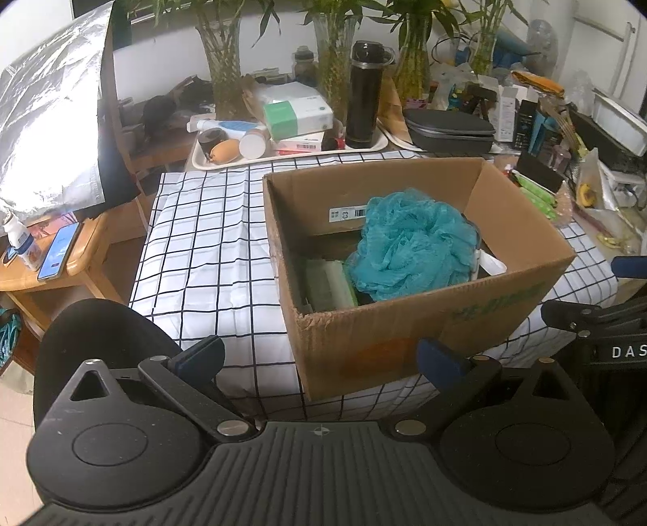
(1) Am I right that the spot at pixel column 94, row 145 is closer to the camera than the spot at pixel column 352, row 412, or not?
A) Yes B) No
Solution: B) No
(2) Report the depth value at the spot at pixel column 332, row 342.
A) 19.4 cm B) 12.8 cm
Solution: A) 19.4 cm
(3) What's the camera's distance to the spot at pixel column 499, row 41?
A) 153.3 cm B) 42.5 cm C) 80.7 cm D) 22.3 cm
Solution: C) 80.7 cm
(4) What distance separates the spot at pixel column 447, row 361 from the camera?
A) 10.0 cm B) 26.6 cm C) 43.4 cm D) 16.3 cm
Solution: A) 10.0 cm
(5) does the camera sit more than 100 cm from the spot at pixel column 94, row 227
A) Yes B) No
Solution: B) No
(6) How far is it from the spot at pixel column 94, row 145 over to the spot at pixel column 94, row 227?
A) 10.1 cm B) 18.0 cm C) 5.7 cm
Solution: B) 18.0 cm
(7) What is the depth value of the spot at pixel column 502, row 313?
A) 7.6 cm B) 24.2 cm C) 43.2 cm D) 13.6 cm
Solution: B) 24.2 cm
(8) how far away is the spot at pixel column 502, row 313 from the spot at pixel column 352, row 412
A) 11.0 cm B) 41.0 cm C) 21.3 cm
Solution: C) 21.3 cm
